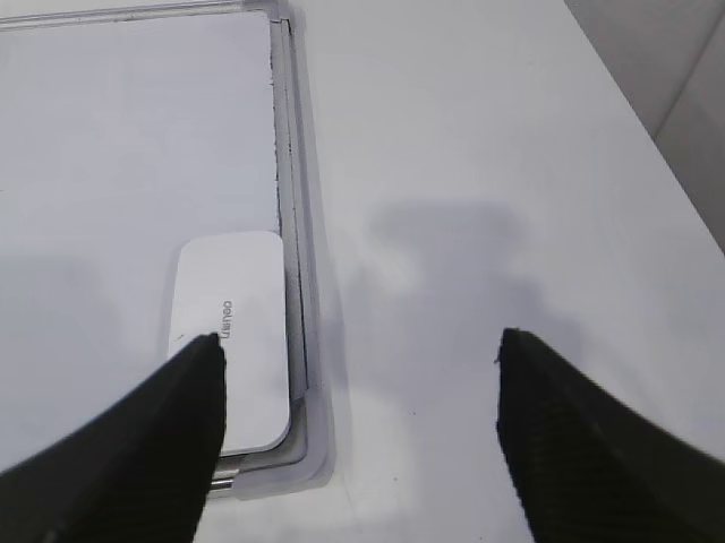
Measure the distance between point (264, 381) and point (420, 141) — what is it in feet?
0.788

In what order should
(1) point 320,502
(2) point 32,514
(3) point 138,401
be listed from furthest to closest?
1. (1) point 320,502
2. (3) point 138,401
3. (2) point 32,514

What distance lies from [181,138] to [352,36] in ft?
0.638

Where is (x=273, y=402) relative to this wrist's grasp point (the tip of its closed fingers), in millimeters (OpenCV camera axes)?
(-43, 48, 149)

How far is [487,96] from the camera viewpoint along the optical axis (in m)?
0.470

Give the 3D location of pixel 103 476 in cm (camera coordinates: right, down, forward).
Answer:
(-3.3, 2.8, 7.0)

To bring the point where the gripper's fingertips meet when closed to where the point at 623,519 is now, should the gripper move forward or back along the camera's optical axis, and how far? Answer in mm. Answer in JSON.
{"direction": "back", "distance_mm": 52}

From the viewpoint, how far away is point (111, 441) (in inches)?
3.08

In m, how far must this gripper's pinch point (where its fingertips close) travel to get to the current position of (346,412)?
0.197

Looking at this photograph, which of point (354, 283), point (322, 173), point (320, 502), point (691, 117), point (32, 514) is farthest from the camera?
point (691, 117)

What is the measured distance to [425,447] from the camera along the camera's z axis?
0.296 metres

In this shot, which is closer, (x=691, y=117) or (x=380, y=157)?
(x=380, y=157)

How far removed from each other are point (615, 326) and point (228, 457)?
23.5 centimetres

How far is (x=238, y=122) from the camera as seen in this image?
442 millimetres

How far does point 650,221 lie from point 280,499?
300mm

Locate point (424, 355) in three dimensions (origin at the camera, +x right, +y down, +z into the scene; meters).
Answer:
(0.035, 0.062, 0.328)

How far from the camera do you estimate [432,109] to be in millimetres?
460

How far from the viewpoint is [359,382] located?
0.318m

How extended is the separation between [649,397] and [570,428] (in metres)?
0.264

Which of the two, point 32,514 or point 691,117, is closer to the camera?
point 32,514

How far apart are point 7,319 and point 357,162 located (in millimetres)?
251

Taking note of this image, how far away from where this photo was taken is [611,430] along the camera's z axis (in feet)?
0.264

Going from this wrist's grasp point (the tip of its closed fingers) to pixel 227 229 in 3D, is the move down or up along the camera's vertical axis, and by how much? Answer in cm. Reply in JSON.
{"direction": "up", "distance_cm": 4.0}

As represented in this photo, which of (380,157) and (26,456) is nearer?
(26,456)

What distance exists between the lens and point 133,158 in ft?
1.385

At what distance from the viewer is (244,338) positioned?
0.935 ft

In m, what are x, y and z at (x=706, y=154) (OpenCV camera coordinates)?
(0.379, -0.107, 0.623)
